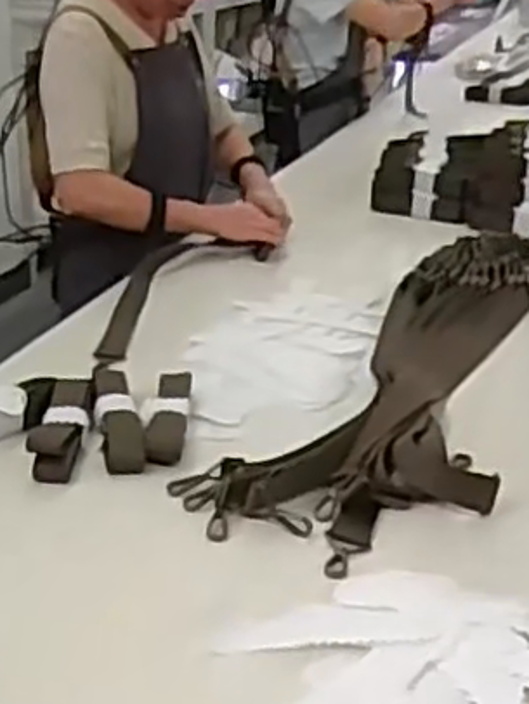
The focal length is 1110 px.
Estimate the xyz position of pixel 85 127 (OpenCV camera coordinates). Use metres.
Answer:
(-0.284, -0.356, 1.765)

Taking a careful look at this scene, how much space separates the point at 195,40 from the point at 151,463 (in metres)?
1.067

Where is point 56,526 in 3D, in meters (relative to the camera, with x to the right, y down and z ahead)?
(-0.193, 0.161, 1.009)

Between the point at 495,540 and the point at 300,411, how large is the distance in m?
0.312

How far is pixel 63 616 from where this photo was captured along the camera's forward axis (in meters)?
0.872

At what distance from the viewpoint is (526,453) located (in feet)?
3.789

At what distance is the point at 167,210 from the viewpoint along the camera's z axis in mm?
1726

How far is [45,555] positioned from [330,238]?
1131mm

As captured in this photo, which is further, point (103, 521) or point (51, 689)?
point (103, 521)

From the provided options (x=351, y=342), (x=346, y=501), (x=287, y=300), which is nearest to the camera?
(x=346, y=501)

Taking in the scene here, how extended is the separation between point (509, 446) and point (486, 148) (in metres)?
1.109

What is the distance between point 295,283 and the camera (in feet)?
5.458

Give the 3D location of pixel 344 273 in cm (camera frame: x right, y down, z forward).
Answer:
(11.9, -11.8, 169.9)

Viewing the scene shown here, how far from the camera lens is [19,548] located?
3.186ft

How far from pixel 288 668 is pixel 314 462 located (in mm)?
266

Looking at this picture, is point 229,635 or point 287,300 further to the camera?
point 287,300

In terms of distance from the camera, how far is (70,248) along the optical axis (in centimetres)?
187.8

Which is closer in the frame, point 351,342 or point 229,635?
point 229,635

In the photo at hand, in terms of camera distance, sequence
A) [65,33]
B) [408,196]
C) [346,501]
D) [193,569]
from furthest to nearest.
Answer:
[408,196] → [65,33] → [346,501] → [193,569]

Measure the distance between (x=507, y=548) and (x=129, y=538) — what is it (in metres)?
0.334

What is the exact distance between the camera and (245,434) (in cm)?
118.4

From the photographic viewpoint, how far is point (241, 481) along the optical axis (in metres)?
1.011

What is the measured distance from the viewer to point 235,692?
778mm
